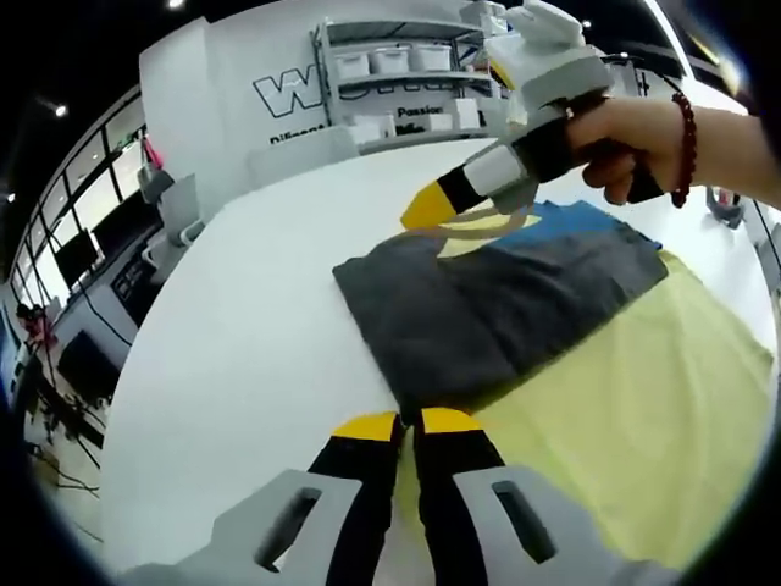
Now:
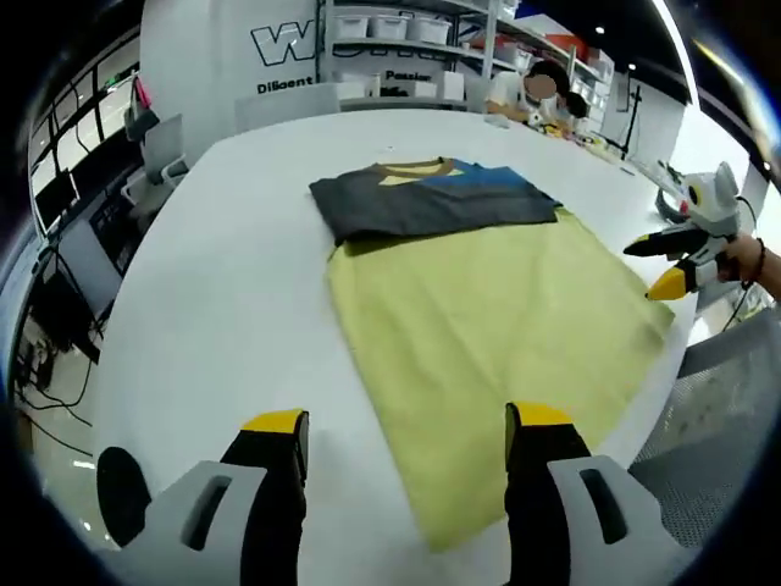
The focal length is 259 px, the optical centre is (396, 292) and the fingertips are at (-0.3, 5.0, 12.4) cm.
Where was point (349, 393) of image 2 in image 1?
out of view
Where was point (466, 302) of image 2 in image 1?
[621, 477]
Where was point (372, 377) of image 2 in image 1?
out of view
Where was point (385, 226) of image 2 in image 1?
[481, 358]
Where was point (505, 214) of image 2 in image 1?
[622, 282]
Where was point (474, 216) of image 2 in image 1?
[590, 298]
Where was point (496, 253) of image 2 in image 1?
[638, 366]
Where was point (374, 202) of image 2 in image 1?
[444, 299]
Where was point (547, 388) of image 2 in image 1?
out of view
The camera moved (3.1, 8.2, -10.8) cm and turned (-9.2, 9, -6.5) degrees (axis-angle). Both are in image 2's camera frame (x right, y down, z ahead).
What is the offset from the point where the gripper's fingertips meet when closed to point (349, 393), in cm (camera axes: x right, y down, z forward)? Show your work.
Same point in image 1: out of view, so can't triangulate
Depth by eye ≈ 14.9 cm
Right of the camera ≈ -2.9 cm
Down from the camera ≈ 6.2 cm
From the fingertips = (right, down, depth) − fingertips = (-2.9, 6.2, 14.9) − (-0.3, 5.0, 12.4) = (-2.6, 1.2, 2.5) cm
Is that point where the fingertips would close? no
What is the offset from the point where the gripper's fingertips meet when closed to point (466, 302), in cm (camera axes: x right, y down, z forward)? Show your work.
Same point in image 1: (621, 477)
Lens distortion: too large to triangulate
Depth by eye ≈ 19.8 cm
Right of the camera ≈ 5.5 cm
Down from the camera ≈ 0.8 cm
From the fingertips = (right, down, depth) − fingertips = (5.5, 0.8, 19.8) − (-0.3, 5.0, 12.4) = (5.8, -4.2, 7.4) cm
Is that point where the fingertips would close? no
